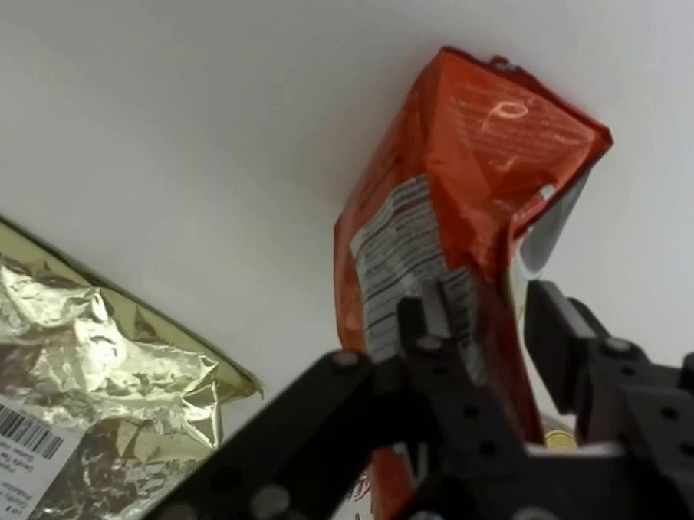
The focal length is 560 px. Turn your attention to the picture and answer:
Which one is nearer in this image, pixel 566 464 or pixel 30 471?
pixel 566 464

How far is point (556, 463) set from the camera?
0.092m

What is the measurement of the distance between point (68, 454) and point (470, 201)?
29.3 cm

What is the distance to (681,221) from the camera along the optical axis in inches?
8.89

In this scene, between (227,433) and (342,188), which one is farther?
(227,433)

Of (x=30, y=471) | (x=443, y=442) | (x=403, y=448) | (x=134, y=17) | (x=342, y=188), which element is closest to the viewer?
(x=443, y=442)

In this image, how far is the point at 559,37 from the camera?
7.17 inches

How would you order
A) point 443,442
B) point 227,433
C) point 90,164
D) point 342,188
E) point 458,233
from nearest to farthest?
point 443,442
point 458,233
point 342,188
point 90,164
point 227,433

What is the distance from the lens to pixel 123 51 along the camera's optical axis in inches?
9.10

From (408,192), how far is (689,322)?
7.48 inches

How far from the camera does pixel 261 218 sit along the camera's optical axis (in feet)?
0.946

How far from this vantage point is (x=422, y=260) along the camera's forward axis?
0.165m

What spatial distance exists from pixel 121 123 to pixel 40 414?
0.177 meters

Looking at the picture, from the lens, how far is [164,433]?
14.46 inches

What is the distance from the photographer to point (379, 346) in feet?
0.563

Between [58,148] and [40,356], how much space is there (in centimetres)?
12.2

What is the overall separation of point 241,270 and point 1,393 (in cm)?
14.2

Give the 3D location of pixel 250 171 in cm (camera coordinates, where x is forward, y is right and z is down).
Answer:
(26.5, -4.4, -4.1)

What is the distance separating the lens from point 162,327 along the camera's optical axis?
1.221ft

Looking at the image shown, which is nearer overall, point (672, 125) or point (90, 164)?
point (672, 125)

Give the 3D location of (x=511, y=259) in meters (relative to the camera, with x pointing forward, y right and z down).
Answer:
(0.156, 0.047, 0.000)

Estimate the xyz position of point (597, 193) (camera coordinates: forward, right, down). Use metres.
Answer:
(0.225, 0.103, -0.027)

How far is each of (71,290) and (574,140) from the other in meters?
0.294
